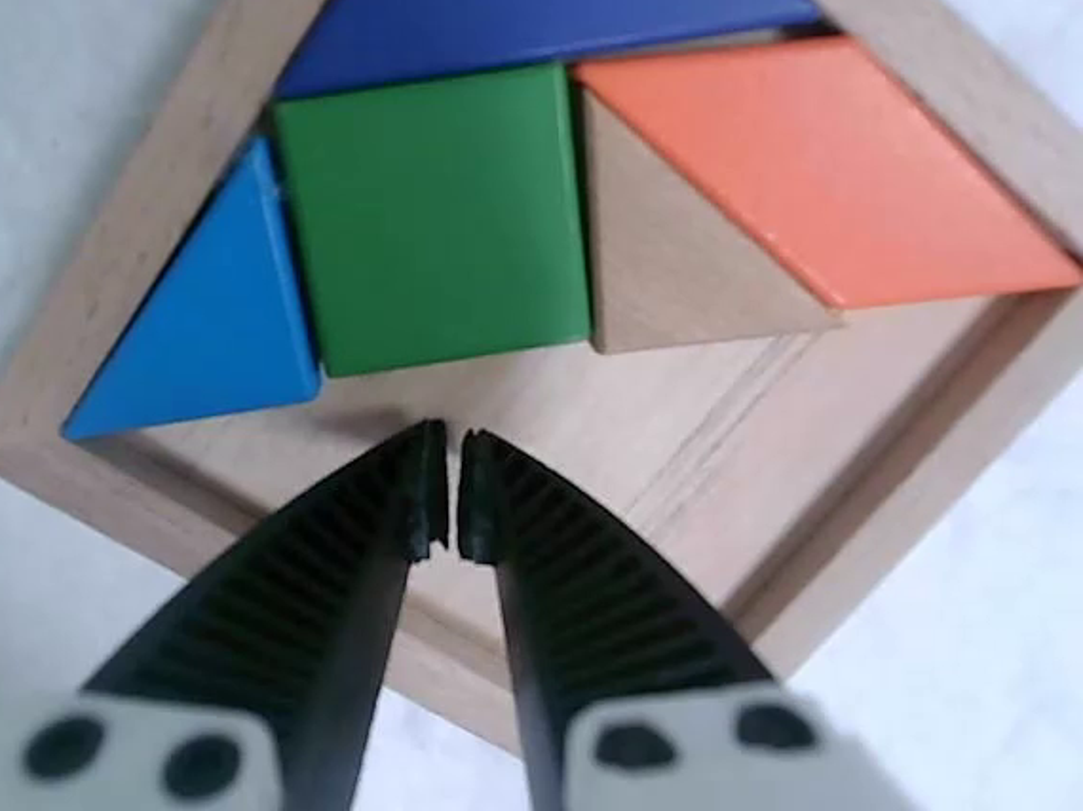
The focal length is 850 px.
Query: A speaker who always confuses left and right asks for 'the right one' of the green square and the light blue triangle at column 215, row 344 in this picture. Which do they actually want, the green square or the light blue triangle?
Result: The light blue triangle
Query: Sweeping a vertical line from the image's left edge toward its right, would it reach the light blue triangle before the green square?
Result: Yes
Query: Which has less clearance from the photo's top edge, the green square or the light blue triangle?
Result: The green square
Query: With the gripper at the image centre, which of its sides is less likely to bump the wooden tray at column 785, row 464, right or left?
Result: Left
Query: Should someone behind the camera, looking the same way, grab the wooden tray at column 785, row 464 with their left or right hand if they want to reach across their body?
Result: Left
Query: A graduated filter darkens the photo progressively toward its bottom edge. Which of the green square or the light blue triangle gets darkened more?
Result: The light blue triangle
